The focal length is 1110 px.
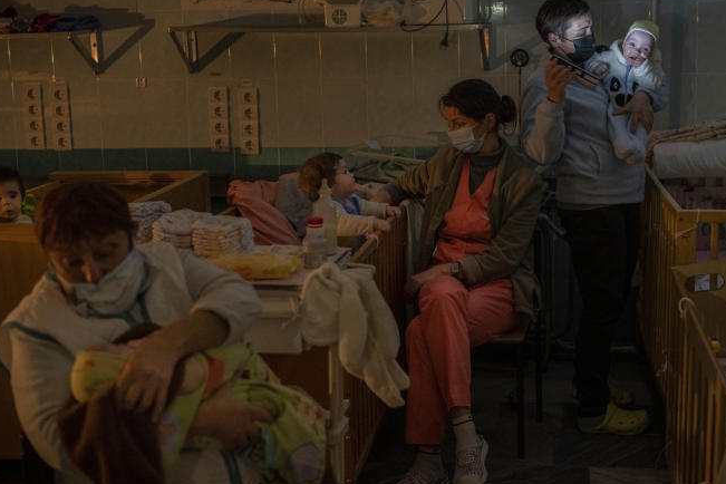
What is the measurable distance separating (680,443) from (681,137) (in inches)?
68.3

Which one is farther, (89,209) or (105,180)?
(105,180)

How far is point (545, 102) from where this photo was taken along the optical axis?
13.2 feet

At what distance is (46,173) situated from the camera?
215 inches

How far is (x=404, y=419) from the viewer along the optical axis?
4.45m

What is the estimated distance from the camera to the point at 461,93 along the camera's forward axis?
396 centimetres

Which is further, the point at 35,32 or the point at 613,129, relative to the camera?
the point at 35,32

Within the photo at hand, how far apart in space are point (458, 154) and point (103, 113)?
2054 millimetres

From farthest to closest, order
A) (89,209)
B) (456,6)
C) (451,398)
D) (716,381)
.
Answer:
(456,6)
(451,398)
(716,381)
(89,209)

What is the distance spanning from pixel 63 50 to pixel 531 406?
276 centimetres

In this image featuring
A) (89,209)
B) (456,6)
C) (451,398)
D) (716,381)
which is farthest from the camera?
(456,6)

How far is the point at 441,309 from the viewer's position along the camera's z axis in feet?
12.2

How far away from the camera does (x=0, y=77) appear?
5400 millimetres

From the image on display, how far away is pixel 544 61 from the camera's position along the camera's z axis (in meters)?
4.11

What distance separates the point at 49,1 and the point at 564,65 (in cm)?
261

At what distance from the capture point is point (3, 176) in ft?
13.8

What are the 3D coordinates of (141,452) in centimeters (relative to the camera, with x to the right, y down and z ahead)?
(-38, 36, 194)

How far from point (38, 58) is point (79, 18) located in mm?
368

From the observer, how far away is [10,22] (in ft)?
16.7

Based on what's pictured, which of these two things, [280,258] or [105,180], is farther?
[105,180]

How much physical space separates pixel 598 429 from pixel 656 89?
133 cm

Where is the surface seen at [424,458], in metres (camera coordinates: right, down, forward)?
(0.20, 0.72, 3.72)

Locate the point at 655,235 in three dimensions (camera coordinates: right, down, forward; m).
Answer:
(1.14, -0.02, 4.31)
